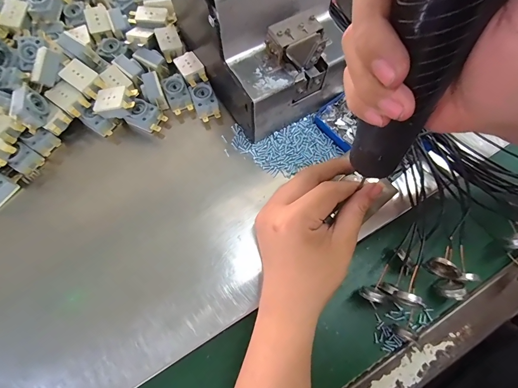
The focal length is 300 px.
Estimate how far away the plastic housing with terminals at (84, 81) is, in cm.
33.3
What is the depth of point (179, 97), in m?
0.35
